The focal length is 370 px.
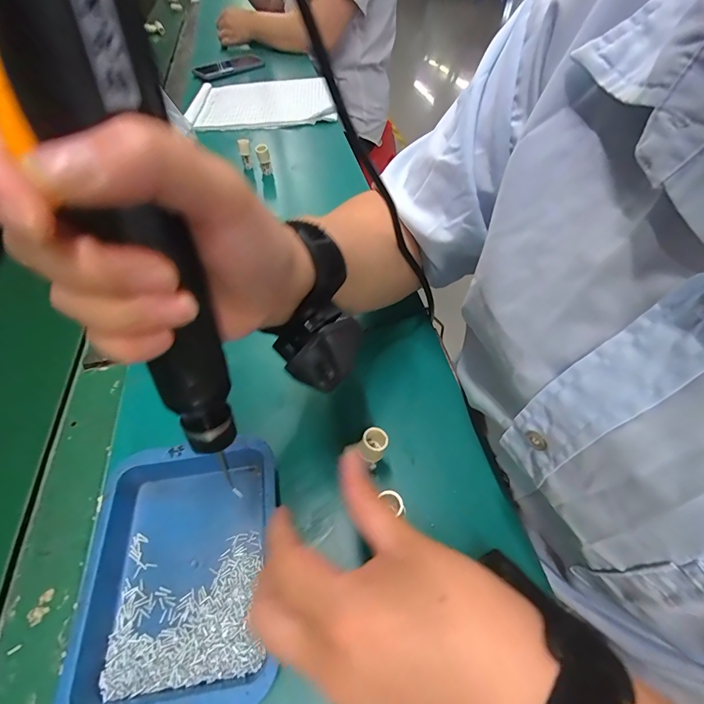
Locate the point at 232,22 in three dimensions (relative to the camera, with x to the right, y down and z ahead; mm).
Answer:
(-298, -823, 922)

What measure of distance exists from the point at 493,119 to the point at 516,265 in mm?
101

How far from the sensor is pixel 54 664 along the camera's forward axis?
0.22 metres

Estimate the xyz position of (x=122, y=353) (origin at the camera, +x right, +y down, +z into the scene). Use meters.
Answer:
(-0.087, 0.001, 0.140)

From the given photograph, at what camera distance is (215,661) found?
218mm

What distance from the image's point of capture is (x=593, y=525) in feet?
0.58

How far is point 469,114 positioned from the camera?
24.7 cm

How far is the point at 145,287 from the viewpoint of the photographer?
0.12 m

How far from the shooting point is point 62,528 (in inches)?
10.63

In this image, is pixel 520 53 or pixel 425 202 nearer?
pixel 520 53

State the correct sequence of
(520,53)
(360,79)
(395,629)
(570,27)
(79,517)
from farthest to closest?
(360,79)
(79,517)
(520,53)
(570,27)
(395,629)

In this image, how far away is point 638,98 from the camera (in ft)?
0.48

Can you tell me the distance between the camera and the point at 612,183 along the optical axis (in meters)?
0.17

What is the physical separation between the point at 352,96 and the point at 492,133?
103.1 cm

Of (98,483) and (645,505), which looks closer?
(645,505)

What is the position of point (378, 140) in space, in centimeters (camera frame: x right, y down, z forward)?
(8.8, -70.1, 122.2)

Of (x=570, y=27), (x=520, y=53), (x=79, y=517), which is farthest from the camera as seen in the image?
(x=79, y=517)

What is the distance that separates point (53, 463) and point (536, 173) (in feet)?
1.33

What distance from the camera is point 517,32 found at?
0.22 meters

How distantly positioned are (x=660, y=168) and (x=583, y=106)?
0.07 meters

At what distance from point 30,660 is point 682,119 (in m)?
0.43

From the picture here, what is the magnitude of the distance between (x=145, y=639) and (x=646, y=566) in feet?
0.91

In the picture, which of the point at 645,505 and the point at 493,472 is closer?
the point at 645,505
